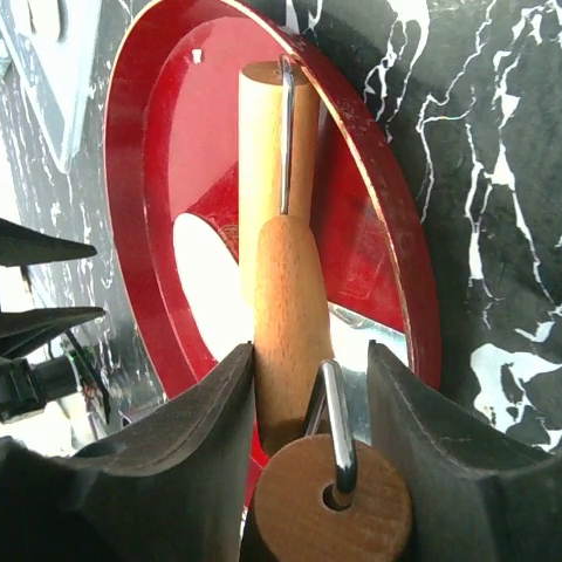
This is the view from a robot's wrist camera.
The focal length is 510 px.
[INFO] side offset from the fingertips to the wooden roller seen at (279, 251): 0.2 in to the left
[INFO] the red plate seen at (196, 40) sideways distance from gripper: 2.2 in to the left
[INFO] the wooden roller seen at (279, 251) distance along gripper axis: 1.3 in
[INFO] the red plate depth value: 10.7 in
